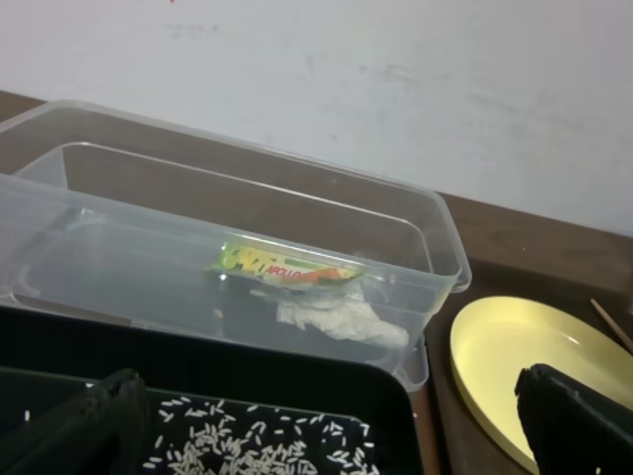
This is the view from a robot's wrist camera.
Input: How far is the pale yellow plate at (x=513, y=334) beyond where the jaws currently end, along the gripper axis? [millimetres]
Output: 236 millimetres or so.
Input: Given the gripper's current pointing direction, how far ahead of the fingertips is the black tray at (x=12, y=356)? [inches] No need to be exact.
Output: Estimated 5 inches.
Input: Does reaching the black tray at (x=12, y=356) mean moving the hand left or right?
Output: That's left.
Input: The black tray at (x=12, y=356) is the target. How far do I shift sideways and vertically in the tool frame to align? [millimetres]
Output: It's 182 millimetres left and 96 millimetres down in the gripper's frame.
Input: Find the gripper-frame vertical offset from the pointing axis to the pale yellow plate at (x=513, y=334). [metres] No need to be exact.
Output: Move the gripper 0.17 metres down.
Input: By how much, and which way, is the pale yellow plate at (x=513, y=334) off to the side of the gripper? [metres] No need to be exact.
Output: It's 0.16 metres right.
